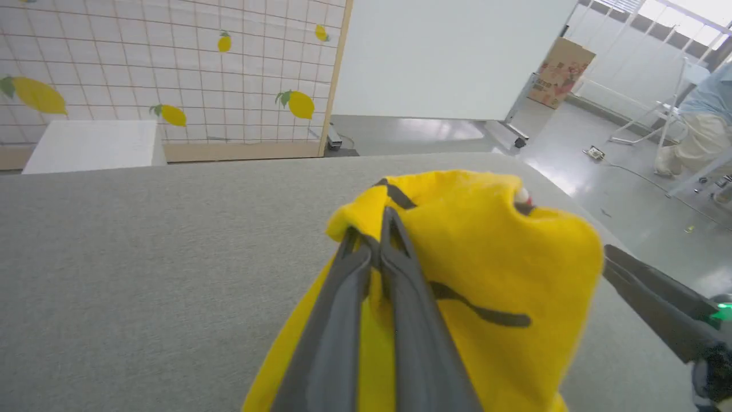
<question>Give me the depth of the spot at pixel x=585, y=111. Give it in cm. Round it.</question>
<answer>~280cm</answer>
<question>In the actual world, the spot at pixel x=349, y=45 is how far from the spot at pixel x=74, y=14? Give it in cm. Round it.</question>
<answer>~71cm</answer>
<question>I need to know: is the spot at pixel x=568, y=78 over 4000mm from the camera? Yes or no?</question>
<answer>no</answer>
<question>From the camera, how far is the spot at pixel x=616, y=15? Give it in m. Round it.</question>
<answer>~2.51m</answer>
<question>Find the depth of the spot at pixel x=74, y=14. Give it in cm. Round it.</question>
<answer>~51cm</answer>
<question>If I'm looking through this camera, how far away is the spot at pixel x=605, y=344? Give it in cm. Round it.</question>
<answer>~29cm</answer>
